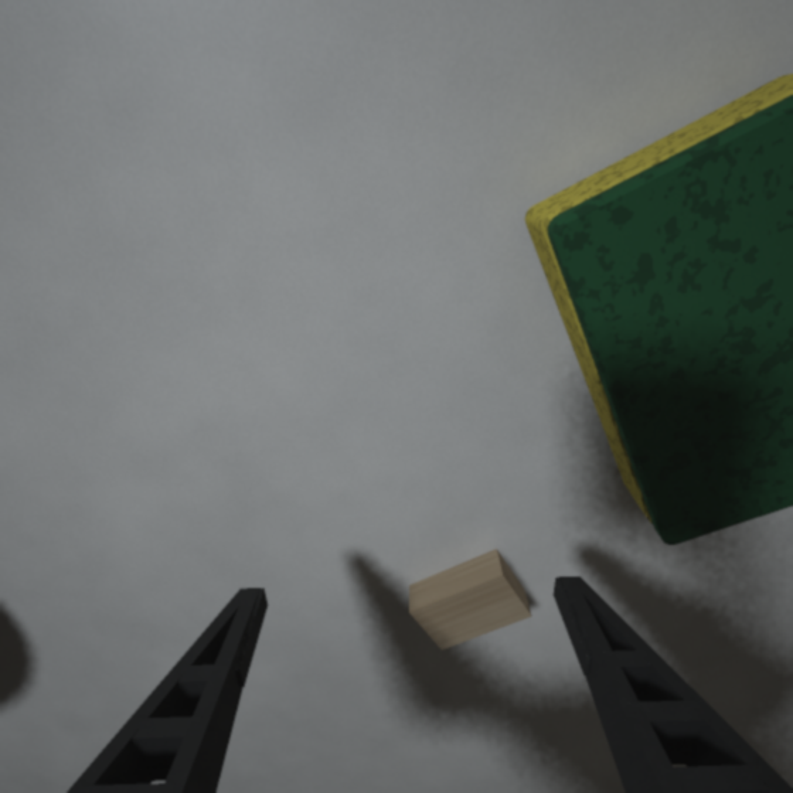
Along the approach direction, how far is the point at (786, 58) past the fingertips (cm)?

3.2cm

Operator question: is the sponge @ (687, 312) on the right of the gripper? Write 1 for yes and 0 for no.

1

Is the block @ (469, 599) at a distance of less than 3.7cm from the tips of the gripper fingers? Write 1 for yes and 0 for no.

0

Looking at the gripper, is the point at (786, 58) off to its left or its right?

Right

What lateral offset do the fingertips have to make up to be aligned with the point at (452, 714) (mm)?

Right 20mm

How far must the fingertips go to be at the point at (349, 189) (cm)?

9.1cm

